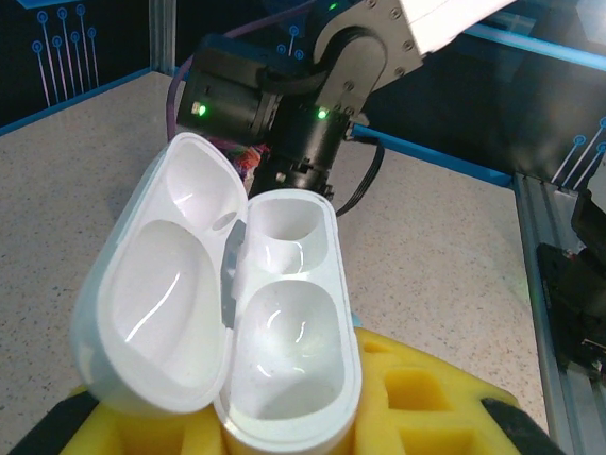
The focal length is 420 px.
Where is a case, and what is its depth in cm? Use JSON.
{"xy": [286, 338], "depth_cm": 6.9}
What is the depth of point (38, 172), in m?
0.511
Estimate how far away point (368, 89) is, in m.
0.270
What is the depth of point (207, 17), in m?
0.807
